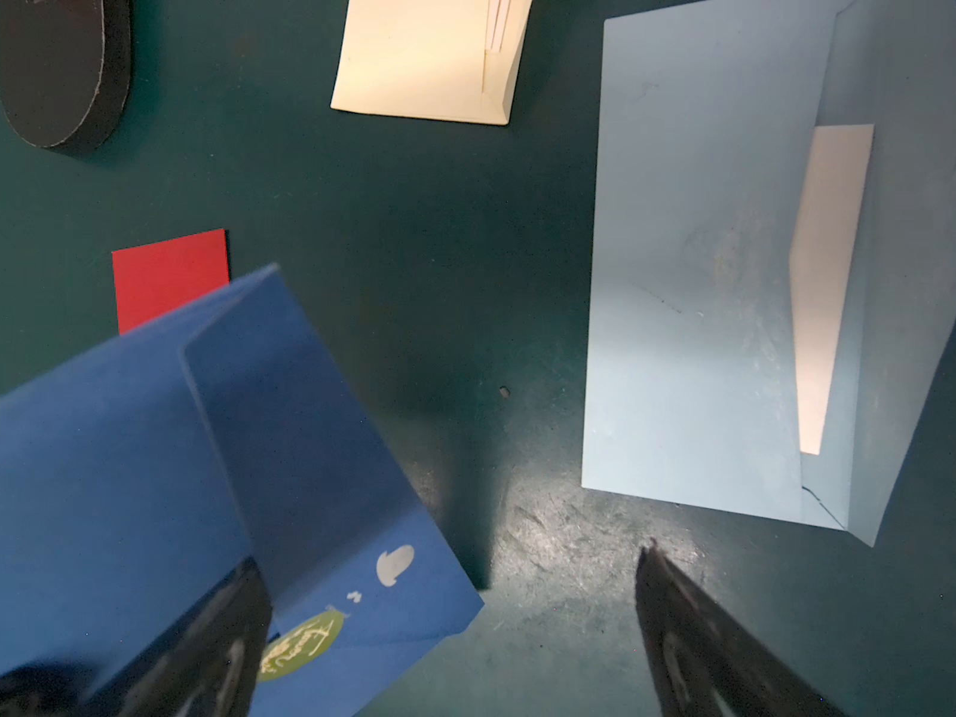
left/right + up/down from the tool axis to the blue envelope at (55,524)
Answer in inches. Reply in plain English. -> Aligning the claw with the blue envelope at (55,524) in the end effector's frame takes 2.8 inches left and 1.2 inches up.
How much does the wrist need to advance for the fingertips to be even with the gold seal sticker? Answer in inches. Reply in plain English. -> The forward offset of the gold seal sticker from the gripper's fingertips along the gripper's pointing direction is 0.4 inches.
Give the distance from the end effector fingertips to the red card. Answer in inches. Reply in plain English. -> The distance separating the red card from the fingertips is 11.8 inches.
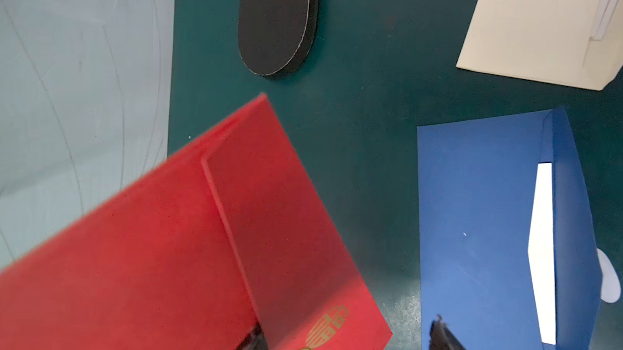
left/right + up/down from the tool axis to the blue envelope at (486,161)
Answer in inches. Reply in plain English. -> Aligning the claw with the blue envelope at (486,161) in the end effector's frame takes 5.0 inches right and 0.4 inches up.
How much does the wrist need to advance for the fingertips to be even with the gold emblem at (319,335)? Answer in inches. Reply in plain English. -> The forward offset of the gold emblem at (319,335) from the gripper's fingertips along the gripper's pointing direction is 0.9 inches.
Give the distance from the end effector fingertips to the red envelope at (106,326). Answer in inches. Reply in plain English. -> The distance separating the red envelope at (106,326) from the fingertips is 2.7 inches.
